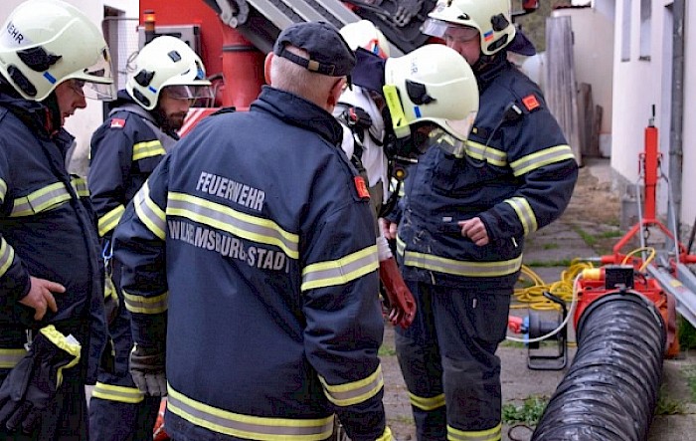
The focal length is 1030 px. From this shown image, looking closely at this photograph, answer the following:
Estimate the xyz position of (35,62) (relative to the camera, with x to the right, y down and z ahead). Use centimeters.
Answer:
(-108, -55, 357)

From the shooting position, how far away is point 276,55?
113 inches

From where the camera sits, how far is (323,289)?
2668 millimetres

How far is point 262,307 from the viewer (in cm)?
279

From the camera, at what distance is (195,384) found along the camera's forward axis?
2.87 metres

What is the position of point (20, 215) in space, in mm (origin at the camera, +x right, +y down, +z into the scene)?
(-1102, -17, 3477)

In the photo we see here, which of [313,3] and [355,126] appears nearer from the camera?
[355,126]

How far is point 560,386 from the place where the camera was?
4.58 metres

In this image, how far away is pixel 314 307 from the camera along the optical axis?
271 centimetres

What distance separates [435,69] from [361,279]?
1502mm

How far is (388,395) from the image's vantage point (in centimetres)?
597

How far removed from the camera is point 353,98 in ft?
13.1

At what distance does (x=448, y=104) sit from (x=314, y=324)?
152 centimetres

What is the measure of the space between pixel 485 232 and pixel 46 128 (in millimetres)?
1793

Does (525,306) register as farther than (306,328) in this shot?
Yes

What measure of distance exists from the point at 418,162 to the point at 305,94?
1.79 meters

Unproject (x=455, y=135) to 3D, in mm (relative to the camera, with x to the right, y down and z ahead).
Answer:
(422, -330, 4039)

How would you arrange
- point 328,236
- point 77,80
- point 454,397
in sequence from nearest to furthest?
1. point 328,236
2. point 77,80
3. point 454,397

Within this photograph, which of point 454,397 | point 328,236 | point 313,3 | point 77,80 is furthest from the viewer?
point 313,3

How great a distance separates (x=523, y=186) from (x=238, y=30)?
3471mm

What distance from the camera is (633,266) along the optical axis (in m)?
6.63

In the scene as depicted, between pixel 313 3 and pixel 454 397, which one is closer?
pixel 454 397

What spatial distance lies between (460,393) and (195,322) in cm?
185
